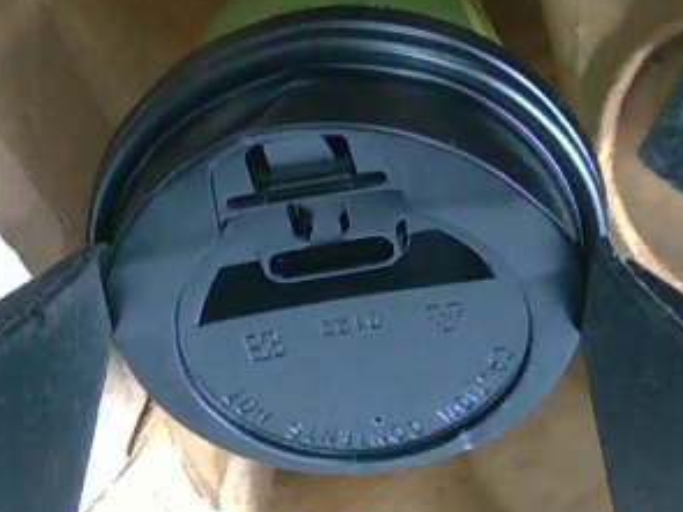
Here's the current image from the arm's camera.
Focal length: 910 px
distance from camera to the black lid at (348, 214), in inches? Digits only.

5.1

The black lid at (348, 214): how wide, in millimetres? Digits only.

75

